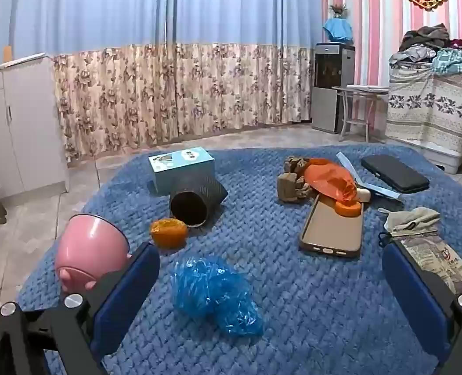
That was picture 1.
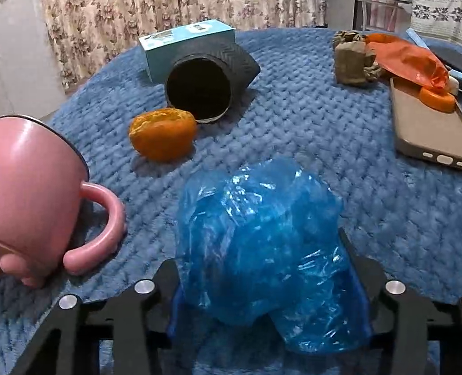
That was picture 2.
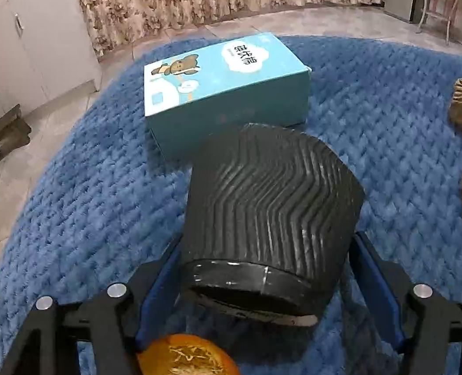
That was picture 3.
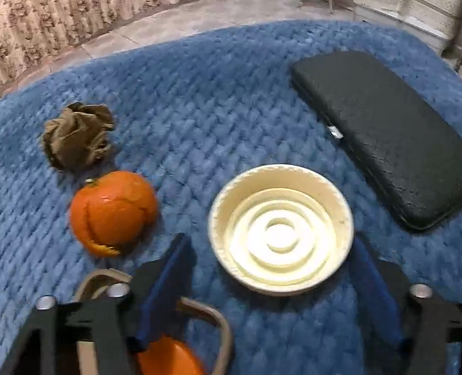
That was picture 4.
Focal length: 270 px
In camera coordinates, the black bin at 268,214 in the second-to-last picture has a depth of 8.9 cm.
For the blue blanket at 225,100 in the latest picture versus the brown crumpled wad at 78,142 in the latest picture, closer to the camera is the brown crumpled wad.
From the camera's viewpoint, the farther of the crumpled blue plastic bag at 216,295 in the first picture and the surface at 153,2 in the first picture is the surface at 153,2 in the first picture.
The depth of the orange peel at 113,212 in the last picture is 11.6 cm.
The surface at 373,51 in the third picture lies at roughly 23.7 cm from the camera.
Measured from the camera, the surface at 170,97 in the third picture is 15.9 cm away.
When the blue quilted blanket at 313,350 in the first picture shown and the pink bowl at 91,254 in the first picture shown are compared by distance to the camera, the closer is the blue quilted blanket.
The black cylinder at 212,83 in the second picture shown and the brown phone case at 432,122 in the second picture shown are 18.8 cm apart.
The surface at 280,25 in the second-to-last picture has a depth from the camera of 174.3 cm.
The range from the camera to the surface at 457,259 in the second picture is 9.8 cm.
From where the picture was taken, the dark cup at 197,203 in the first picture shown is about 37.1 cm away.
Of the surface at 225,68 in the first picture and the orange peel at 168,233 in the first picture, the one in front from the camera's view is the orange peel at 168,233 in the first picture.
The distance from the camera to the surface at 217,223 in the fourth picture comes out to 11.4 cm.
